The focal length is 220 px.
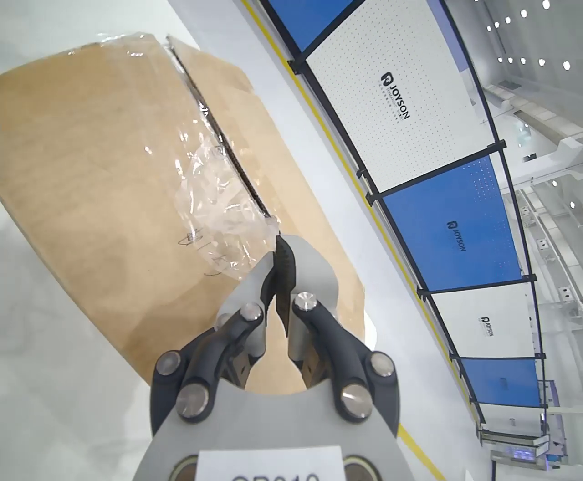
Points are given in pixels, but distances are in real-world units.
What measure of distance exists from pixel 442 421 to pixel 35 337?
3.715 meters

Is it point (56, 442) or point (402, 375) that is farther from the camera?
point (402, 375)

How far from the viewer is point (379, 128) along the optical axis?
6.563 feet

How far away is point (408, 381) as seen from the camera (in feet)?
6.787

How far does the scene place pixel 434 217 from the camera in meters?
2.231

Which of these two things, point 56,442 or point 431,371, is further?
point 431,371

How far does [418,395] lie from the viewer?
7.041 ft

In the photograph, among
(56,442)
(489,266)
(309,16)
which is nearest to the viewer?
(56,442)

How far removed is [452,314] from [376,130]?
97.57 inches

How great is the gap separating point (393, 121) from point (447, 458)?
375.8 centimetres

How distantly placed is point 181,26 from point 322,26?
1.936 m

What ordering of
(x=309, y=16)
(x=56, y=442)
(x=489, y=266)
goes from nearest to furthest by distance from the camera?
(x=56, y=442) < (x=309, y=16) < (x=489, y=266)

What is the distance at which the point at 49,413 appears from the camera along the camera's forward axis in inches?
7.69

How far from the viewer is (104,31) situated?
311 mm

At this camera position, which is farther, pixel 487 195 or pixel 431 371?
pixel 431 371

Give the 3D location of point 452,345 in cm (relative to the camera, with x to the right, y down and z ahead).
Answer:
(243.0, 148.4, 303.8)

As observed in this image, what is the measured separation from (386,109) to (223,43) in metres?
1.399

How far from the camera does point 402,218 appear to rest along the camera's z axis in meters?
2.425

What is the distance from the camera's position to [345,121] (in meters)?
2.101

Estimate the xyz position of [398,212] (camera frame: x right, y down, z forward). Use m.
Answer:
(1.290, -0.302, 2.409)

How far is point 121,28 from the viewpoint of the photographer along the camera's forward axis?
0.330 m

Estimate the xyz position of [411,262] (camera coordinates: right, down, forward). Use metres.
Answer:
(1.589, 0.272, 2.675)

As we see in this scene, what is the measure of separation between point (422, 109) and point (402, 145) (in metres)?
0.330
